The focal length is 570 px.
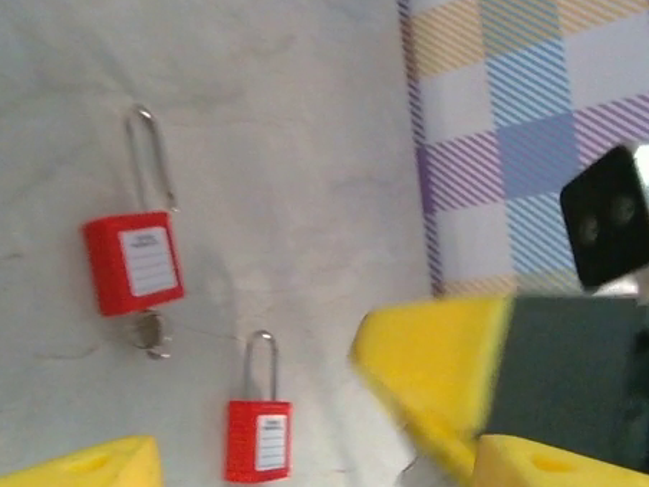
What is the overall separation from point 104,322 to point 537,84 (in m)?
0.582

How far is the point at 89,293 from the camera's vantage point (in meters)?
0.260

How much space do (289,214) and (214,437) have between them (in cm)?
16.6

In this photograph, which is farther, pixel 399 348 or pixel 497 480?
pixel 399 348

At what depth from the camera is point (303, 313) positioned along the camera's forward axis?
1.347 feet

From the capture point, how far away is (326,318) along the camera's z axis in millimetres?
436

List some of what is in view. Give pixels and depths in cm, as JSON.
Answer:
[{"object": "thin shackle", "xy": [150, 158], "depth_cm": 30.4}, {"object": "larger red padlock", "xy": [132, 262], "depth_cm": 25.8}, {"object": "counter", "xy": [6, 50], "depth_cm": 24.1}, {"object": "smaller red padlock", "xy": [257, 440], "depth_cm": 31.6}]

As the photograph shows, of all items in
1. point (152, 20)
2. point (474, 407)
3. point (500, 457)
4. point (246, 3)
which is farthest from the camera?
point (246, 3)

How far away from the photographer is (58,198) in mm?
253

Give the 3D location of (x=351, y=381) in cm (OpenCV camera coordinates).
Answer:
(2.1, 11.2, 45.6)

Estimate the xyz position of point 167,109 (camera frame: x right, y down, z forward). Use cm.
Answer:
(-9.0, -7.6, 32.1)

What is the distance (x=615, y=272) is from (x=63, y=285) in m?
0.221

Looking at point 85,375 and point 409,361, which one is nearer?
point 409,361

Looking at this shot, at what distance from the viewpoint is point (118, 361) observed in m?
0.268

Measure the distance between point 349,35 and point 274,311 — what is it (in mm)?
301

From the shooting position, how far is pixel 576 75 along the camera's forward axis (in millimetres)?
645

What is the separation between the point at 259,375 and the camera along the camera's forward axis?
356mm

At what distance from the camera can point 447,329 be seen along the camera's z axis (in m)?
0.135
